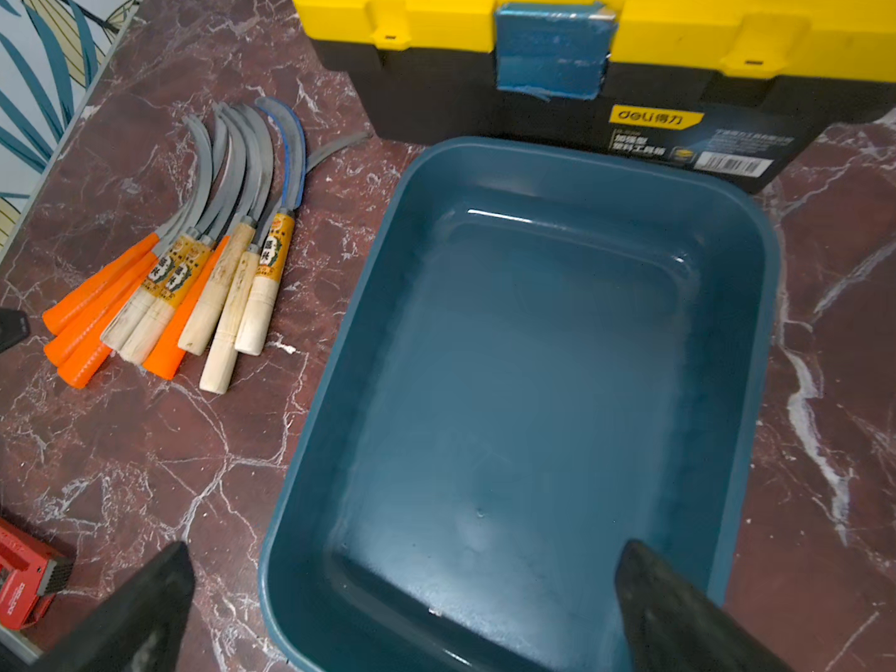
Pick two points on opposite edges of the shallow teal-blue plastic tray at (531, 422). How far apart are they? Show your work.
Real size ≈ 25.5 cm
Edge pixels: (316, 398), (746, 477)
Apparent size = √((746 - 316)² + (477 - 398)²) = 437 px
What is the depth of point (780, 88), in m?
0.227
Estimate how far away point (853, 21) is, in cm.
19.2
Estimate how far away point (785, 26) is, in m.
0.204
